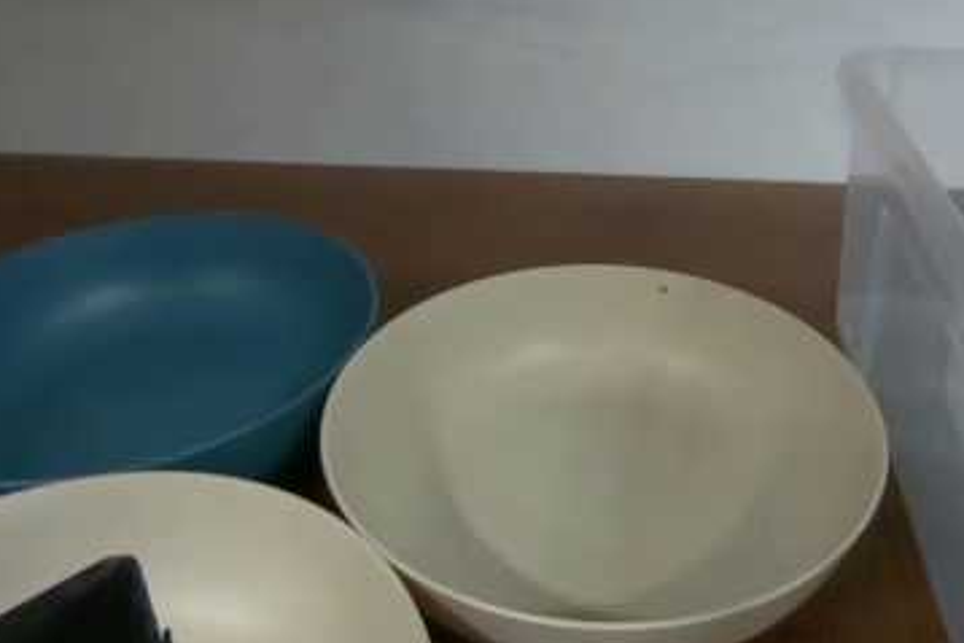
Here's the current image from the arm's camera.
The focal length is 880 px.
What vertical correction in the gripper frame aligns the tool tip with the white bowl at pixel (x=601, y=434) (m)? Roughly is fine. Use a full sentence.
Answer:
The up/down move of the end effector in its own frame that lines it up with the white bowl at pixel (x=601, y=434) is 0.15 metres down.
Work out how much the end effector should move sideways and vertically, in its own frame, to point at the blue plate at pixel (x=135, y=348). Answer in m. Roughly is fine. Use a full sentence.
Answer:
The in-plane displacement from the gripper axis to the blue plate at pixel (x=135, y=348) amounts to 0.22 metres left and 0.14 metres down.
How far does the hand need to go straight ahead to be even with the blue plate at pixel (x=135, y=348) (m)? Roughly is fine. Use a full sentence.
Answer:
The approach-axis offset between the TCP and the blue plate is 0.30 metres.
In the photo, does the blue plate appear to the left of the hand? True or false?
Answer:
True
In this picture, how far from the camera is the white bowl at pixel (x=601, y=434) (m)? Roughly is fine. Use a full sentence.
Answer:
As far as I can tell, the white bowl at pixel (x=601, y=434) is 0.37 metres from the camera.
